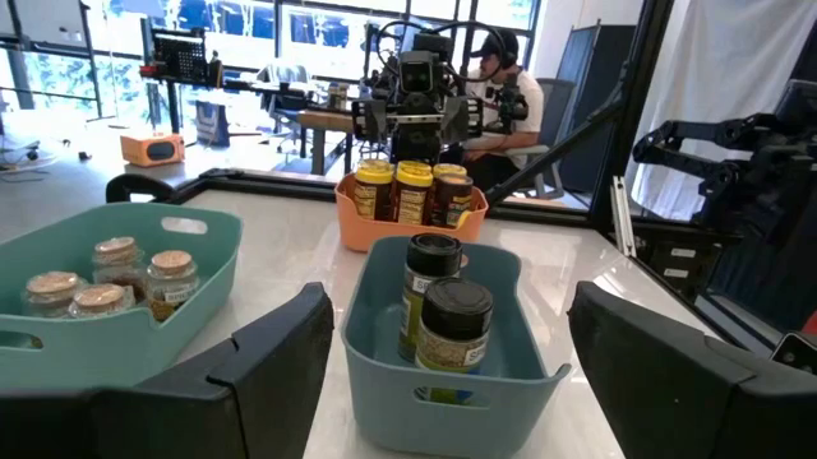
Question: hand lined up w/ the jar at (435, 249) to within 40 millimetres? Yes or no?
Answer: no

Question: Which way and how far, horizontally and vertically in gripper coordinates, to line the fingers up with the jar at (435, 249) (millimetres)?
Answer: Move the gripper 8 millimetres to the right and 73 millimetres down.

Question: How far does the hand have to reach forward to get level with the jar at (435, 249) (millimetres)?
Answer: Around 219 millimetres to go.

